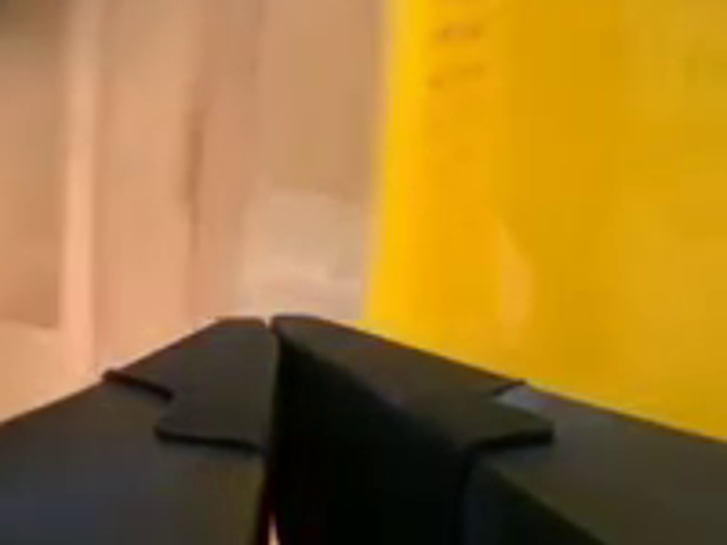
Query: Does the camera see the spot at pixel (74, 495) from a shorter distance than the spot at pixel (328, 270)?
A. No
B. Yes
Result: B
